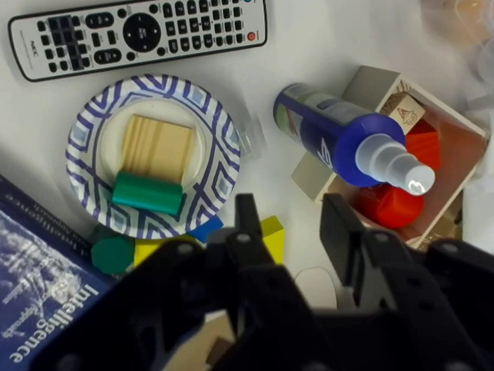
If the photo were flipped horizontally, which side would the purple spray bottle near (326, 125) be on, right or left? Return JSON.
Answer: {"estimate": "left"}
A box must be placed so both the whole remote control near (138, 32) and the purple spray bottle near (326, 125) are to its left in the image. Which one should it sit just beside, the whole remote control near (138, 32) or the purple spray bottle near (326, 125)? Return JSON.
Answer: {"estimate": "the purple spray bottle"}
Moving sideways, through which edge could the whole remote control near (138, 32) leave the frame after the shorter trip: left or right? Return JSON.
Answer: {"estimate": "left"}
